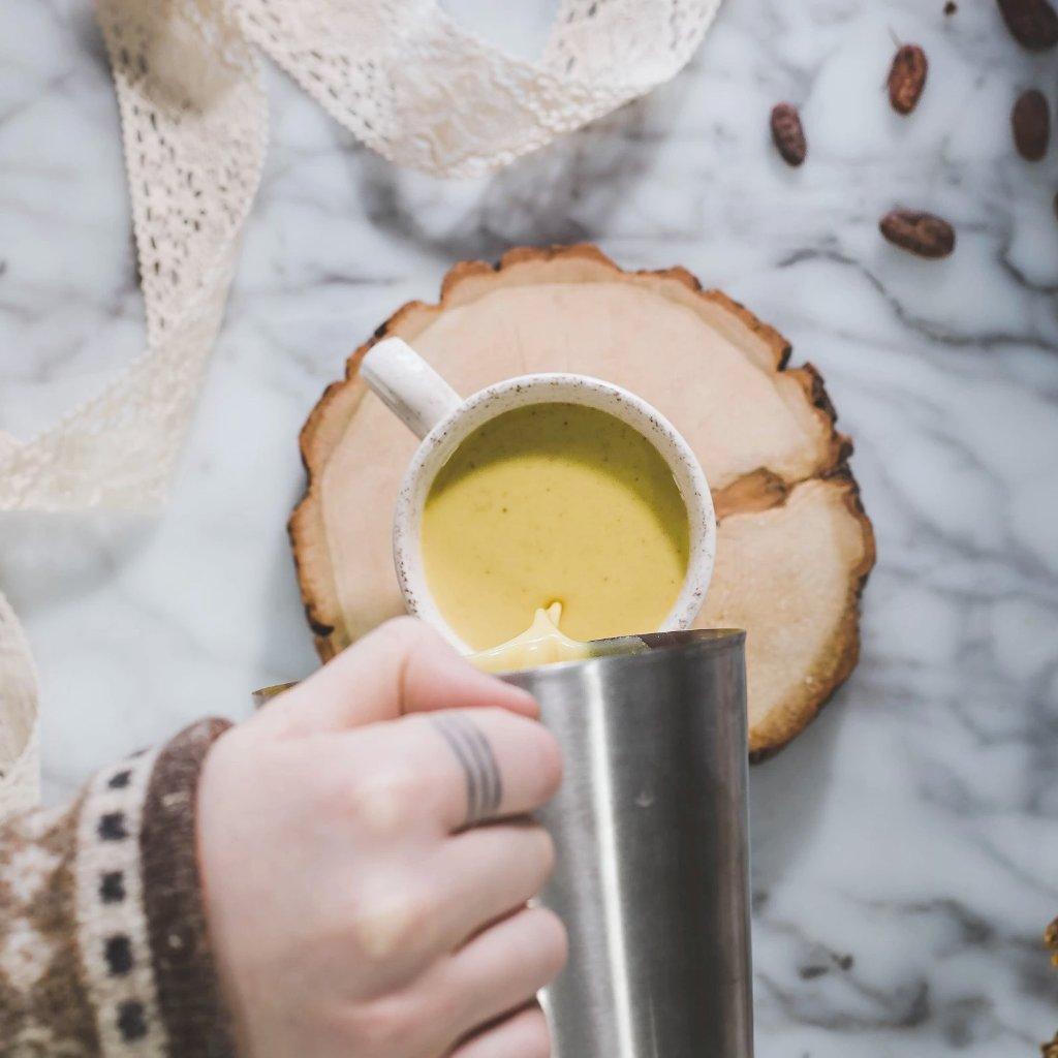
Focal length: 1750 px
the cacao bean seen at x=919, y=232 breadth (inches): 0.5
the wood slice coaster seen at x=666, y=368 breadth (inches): 6.6
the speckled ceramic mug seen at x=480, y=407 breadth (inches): 3.1
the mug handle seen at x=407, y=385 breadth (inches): 0.7
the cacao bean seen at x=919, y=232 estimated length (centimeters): 2.5
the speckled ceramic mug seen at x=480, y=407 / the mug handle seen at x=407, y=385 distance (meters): 0.021
